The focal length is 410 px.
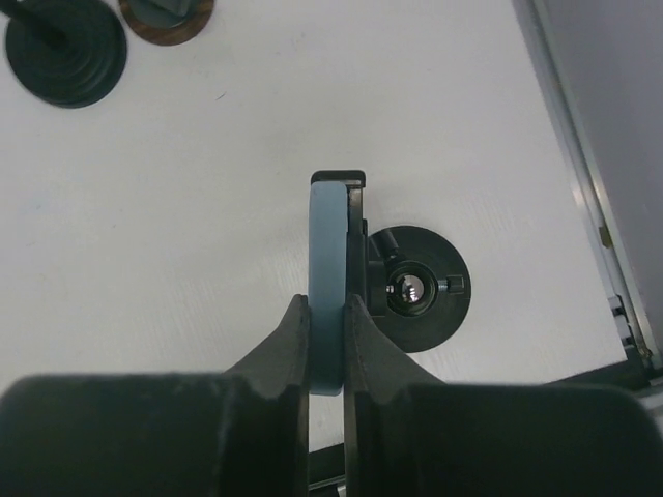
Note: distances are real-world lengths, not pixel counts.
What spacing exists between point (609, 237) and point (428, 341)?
20.1cm

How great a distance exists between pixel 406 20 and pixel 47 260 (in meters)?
0.413

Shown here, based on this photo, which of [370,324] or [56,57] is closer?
[370,324]

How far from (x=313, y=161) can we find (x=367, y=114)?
0.066 metres

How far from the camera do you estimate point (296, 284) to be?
0.377 metres

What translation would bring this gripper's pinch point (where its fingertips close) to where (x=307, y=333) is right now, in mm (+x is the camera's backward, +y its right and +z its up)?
(47, -5, -3)

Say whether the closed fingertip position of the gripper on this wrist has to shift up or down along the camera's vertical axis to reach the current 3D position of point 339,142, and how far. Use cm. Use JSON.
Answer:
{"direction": "up", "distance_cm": 12.2}

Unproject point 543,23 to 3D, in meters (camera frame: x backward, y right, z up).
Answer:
(-0.400, 0.210, 0.231)

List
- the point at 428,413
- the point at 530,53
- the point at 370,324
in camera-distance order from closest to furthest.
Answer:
the point at 428,413 → the point at 370,324 → the point at 530,53

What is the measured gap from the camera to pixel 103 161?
1.269ft

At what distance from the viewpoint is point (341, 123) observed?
376 mm

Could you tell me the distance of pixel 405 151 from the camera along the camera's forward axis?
0.373 meters

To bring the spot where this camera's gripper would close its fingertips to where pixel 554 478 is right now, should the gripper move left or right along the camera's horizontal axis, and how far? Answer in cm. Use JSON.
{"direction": "right", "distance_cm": 1.7}

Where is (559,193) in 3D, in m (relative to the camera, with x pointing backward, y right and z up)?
(-0.366, 0.207, 0.056)

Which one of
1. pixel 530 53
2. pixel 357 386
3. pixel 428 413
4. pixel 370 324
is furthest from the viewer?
pixel 530 53

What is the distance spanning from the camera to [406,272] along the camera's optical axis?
0.349 metres

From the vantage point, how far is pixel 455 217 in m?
0.370

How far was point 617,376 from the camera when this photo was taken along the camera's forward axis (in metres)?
0.364

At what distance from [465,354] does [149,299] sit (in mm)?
301

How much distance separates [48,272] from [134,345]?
0.111 metres

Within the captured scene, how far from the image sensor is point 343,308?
12.4cm

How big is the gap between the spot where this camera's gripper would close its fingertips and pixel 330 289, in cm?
2.7

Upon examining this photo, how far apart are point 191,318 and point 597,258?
385mm

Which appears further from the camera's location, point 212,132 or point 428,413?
point 212,132

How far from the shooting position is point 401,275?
34.7 centimetres

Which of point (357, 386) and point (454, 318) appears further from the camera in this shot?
point (454, 318)

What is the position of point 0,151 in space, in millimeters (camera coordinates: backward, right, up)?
(-391, -325, 100)
